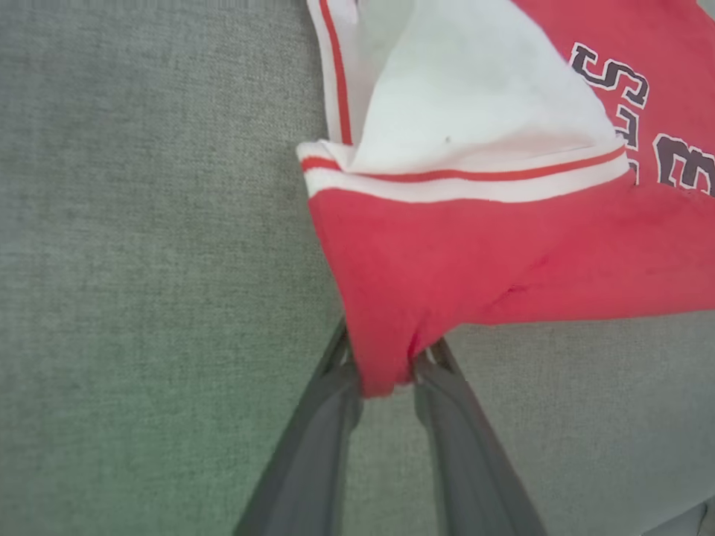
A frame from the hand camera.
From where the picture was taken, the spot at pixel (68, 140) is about 4 inches away.
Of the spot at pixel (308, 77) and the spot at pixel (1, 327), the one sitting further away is the spot at pixel (308, 77).
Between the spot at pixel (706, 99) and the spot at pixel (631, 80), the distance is 4 inches.
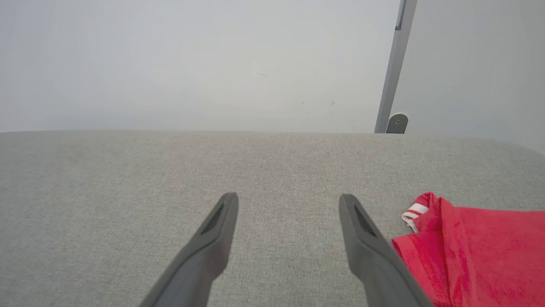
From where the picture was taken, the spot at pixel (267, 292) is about 8 inches away.
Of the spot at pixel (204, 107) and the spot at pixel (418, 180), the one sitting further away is the spot at pixel (204, 107).
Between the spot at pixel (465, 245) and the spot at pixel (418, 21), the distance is 19 inches.
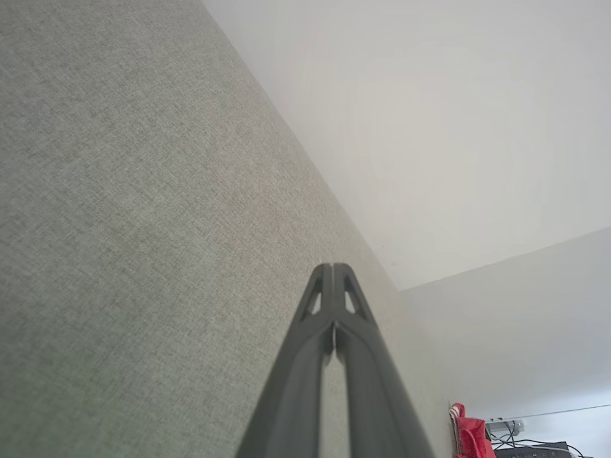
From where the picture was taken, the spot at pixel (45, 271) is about 5 inches away.
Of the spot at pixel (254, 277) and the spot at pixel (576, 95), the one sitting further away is the spot at pixel (576, 95).
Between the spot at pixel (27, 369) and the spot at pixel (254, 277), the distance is 5 inches.
